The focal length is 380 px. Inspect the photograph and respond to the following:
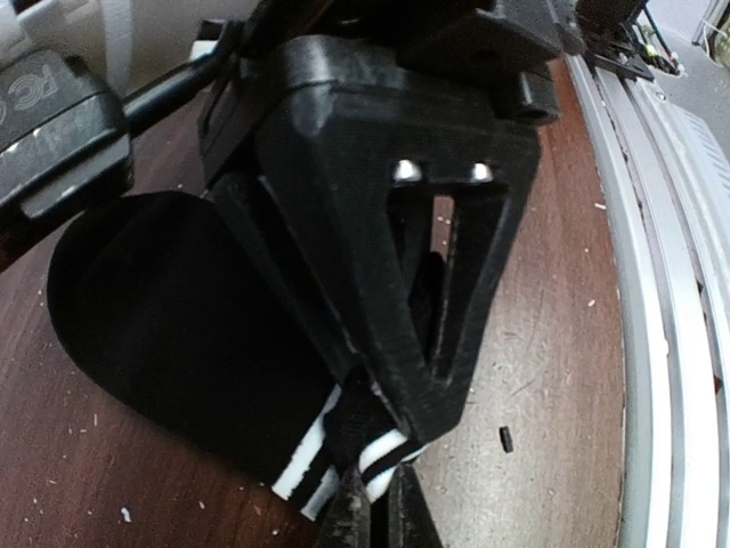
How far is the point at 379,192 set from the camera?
0.063m

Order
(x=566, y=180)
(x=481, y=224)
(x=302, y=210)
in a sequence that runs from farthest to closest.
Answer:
(x=566, y=180), (x=481, y=224), (x=302, y=210)

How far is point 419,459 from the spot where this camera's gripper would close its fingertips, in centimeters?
1.7

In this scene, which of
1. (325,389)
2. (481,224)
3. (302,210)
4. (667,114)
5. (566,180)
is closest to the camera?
(302,210)

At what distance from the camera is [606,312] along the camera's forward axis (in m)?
0.133

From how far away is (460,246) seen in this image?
8.8 centimetres

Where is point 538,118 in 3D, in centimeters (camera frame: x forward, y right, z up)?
(7.5, 3.7, 3.7)

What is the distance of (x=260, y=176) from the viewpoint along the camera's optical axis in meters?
0.082

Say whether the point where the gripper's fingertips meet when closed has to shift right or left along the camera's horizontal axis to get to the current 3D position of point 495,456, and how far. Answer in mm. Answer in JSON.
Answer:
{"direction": "right", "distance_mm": 36}

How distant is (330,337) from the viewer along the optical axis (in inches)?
3.56

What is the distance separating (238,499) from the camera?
95 millimetres

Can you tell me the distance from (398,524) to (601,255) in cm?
13.9

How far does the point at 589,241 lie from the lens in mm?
151

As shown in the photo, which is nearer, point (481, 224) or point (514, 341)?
point (481, 224)

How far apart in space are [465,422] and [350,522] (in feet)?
0.184

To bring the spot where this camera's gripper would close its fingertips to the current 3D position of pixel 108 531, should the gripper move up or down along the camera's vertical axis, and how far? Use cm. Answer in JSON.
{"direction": "down", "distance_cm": 2.6}

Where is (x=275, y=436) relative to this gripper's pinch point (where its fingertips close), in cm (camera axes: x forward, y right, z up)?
(0.7, -2.9, 0.9)

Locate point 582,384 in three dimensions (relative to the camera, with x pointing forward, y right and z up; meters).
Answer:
(0.118, 0.072, -0.035)

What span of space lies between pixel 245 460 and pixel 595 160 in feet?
0.709

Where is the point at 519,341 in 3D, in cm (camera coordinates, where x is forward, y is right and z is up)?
(12.6, 5.0, -2.0)

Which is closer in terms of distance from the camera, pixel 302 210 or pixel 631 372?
pixel 302 210

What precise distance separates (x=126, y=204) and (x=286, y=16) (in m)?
0.124

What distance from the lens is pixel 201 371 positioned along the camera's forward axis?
10.9 cm

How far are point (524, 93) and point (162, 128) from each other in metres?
0.191

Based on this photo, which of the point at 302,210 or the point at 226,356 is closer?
the point at 302,210

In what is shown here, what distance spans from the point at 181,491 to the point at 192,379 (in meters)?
0.036

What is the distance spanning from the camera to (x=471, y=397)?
115 millimetres
